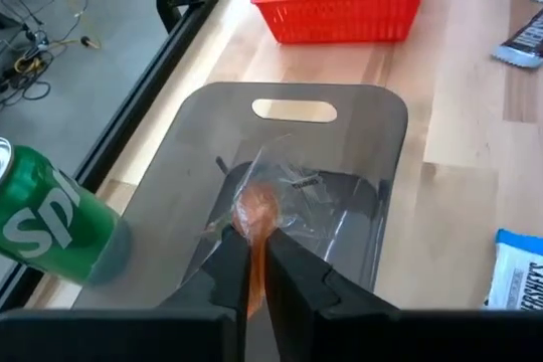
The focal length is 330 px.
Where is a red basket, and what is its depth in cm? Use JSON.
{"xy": [305, 20], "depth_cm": 30.8}
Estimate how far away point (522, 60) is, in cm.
24.4
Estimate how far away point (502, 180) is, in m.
0.21
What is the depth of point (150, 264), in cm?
25.5
